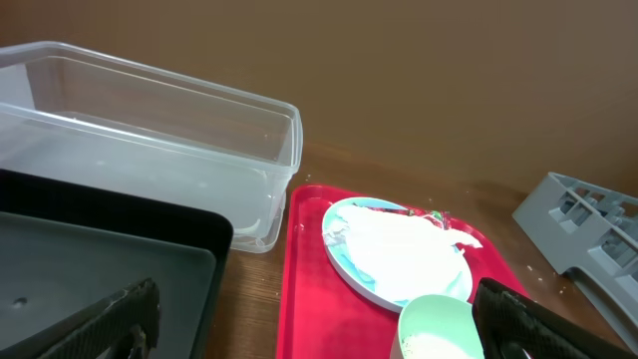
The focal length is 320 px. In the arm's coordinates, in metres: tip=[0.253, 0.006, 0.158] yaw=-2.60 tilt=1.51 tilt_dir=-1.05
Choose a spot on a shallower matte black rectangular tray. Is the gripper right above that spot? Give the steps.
Shallower matte black rectangular tray: pixel (92, 239)
Spot straight below the gripper: below the image
Error right in the image ≈ -0.162 m
Error up in the image ≈ 0.158 m
Image right, in the arm's axes = (cos(yaw), sin(yaw)) = (cos(-2.60), sin(-2.60)) = (-0.857, -0.516)
Image up, in the arm's axes = (-sin(yaw), cos(yaw)) = (0.516, -0.857)
Move = error right · image right + error up · image up = -0.162 · (-0.857, -0.516) + 0.158 · (0.516, -0.857) = (0.220, -0.052) m
New position = tip + move = (0.253, 0.006) + (0.220, -0.052) = (0.473, -0.046) m
Length of the move = √(0.220² + (-0.052)²) = 0.226 m
Lined up (within 0.02 m)? 0.226 ≥ 0.02, so no
